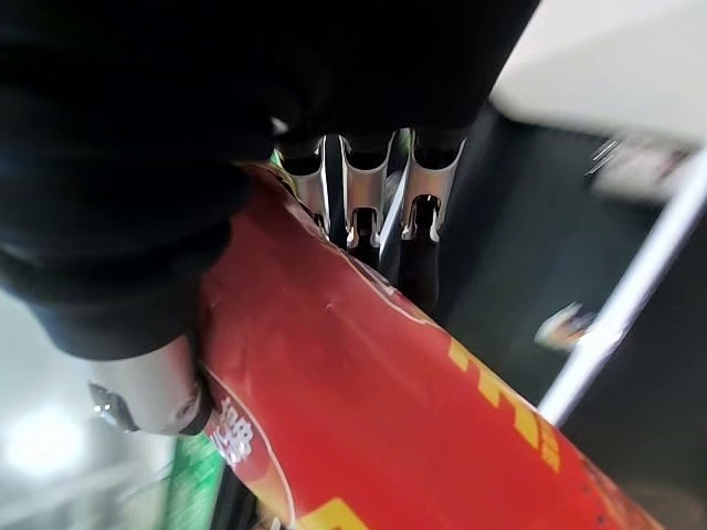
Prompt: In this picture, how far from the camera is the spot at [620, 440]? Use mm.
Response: 681 millimetres.

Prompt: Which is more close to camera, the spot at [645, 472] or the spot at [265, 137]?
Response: The spot at [265, 137].

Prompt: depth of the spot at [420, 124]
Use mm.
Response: 79 millimetres.

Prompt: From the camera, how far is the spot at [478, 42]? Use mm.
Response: 64 millimetres.

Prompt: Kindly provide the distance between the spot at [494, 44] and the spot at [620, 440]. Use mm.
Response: 884 millimetres.

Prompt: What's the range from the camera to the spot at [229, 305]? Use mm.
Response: 87 millimetres.

